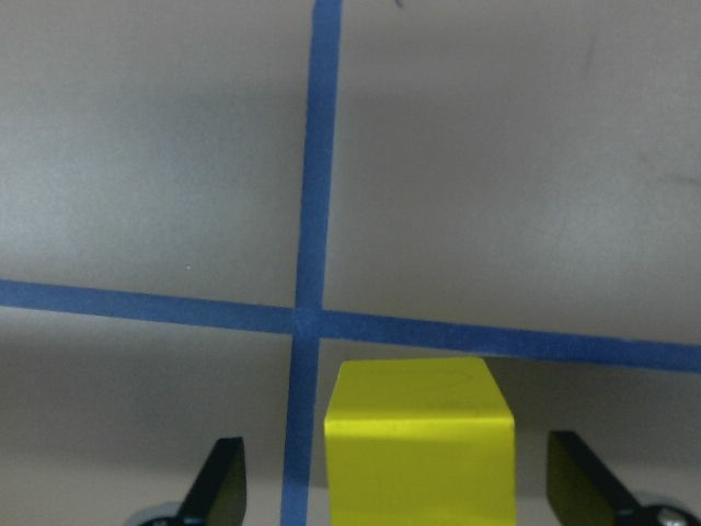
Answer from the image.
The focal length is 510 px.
**What lateral offset do the fingertips have to make up to be aligned with the block, in centimetres? Number only. Count left as positive.**
-0.4

